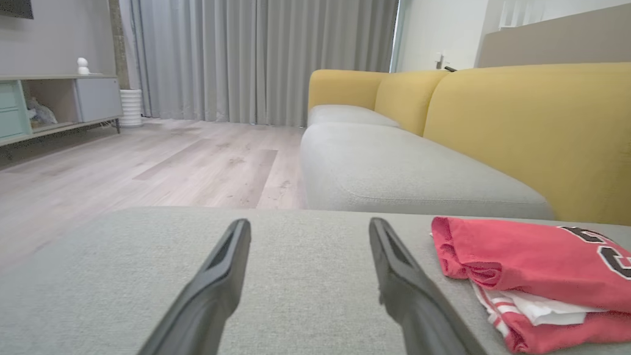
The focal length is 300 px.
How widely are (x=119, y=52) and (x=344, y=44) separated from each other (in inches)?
90.19

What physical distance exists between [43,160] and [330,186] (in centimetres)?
197.0

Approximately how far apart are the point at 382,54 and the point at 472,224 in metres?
3.603

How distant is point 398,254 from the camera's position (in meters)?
0.088

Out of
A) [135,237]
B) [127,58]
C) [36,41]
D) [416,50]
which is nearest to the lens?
[135,237]

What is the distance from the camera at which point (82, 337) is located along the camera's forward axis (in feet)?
0.680

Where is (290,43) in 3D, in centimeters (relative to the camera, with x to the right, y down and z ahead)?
(-28.2, -151.3, 348.4)

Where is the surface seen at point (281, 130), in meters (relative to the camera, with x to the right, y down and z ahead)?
(-0.383, -0.518, 3.343)

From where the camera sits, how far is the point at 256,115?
3.690m

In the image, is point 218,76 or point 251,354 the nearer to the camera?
point 251,354

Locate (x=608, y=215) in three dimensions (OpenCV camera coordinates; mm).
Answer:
(664, 84, 663)

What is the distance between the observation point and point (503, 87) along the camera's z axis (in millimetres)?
1065

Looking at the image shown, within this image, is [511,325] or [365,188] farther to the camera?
[365,188]

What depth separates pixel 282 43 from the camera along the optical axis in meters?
3.480

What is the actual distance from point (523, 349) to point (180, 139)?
2.734 metres

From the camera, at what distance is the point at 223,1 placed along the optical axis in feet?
10.922

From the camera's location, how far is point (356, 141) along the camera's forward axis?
1.068 metres

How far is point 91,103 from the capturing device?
223.0 cm

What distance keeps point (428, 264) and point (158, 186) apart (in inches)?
59.16

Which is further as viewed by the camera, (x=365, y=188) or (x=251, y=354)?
(x=365, y=188)

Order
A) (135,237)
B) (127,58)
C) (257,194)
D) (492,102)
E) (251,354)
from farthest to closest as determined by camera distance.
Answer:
1. (127,58)
2. (257,194)
3. (492,102)
4. (135,237)
5. (251,354)

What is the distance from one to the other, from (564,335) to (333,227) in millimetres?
255

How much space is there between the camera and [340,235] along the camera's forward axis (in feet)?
1.251
